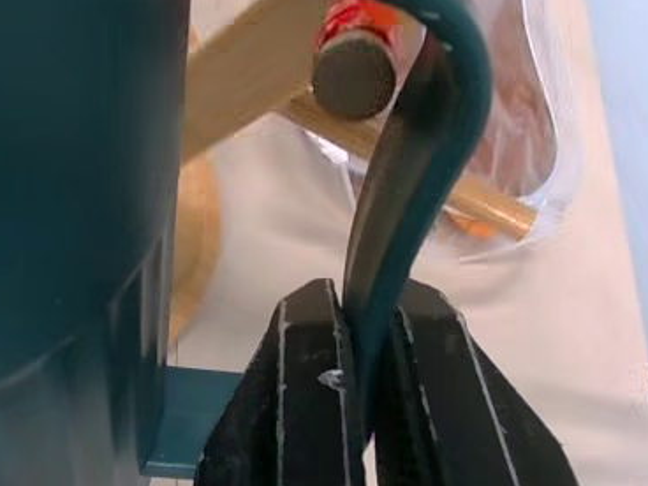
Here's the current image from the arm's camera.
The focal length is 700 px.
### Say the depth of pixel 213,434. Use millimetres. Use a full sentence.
In this image, the depth of pixel 213,434 is roughly 67mm.

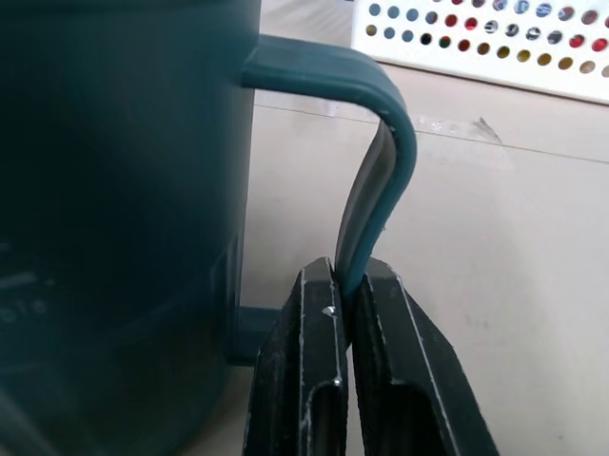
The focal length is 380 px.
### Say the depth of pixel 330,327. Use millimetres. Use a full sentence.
In this image, the depth of pixel 330,327 is roughly 64mm.

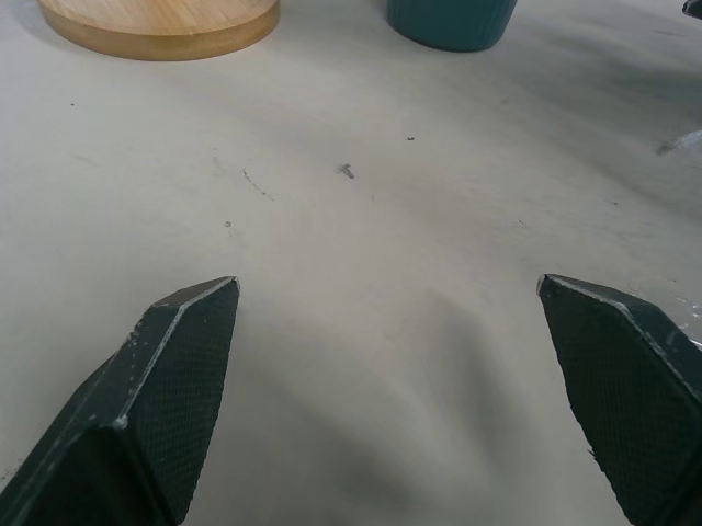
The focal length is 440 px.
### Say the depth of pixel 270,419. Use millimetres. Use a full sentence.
In this image, the depth of pixel 270,419 is roughly 101mm.

